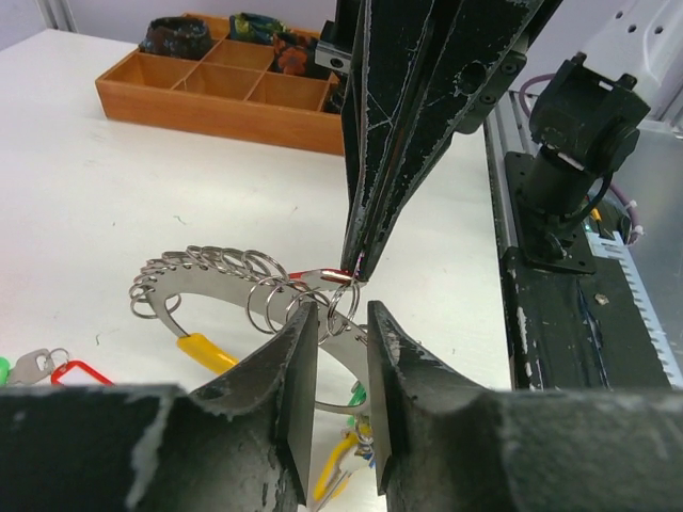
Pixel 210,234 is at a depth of 15in.
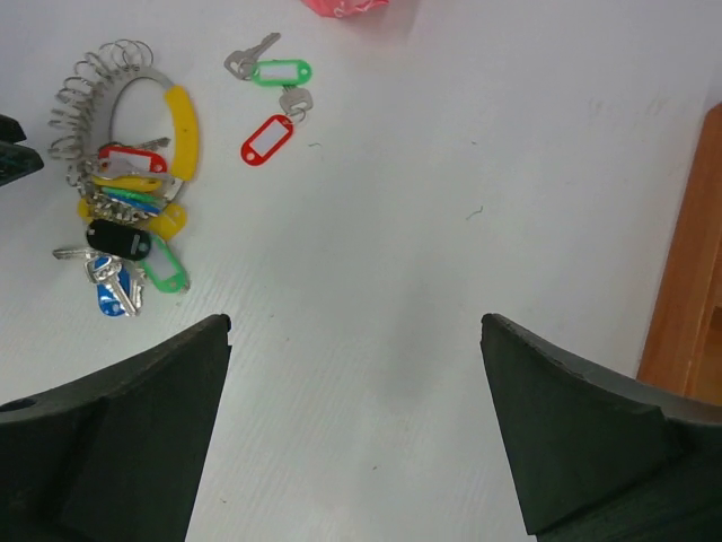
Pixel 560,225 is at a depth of 13in.
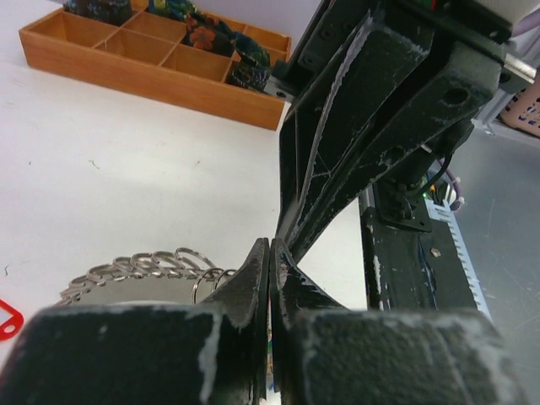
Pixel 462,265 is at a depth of 15in.
